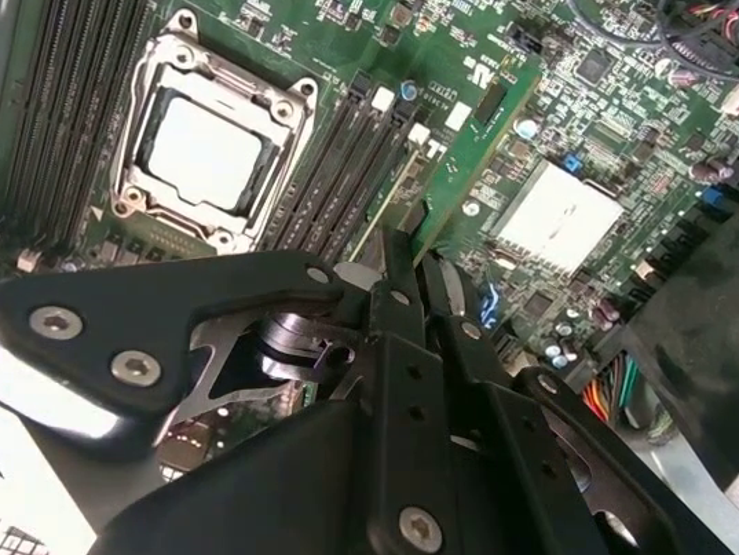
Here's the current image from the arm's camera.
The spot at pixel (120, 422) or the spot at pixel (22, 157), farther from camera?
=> spot at pixel (22, 157)
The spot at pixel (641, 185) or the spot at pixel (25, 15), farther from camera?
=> spot at pixel (641, 185)
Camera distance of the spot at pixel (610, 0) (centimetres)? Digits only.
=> 22.2
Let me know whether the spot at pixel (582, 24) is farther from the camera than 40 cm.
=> no
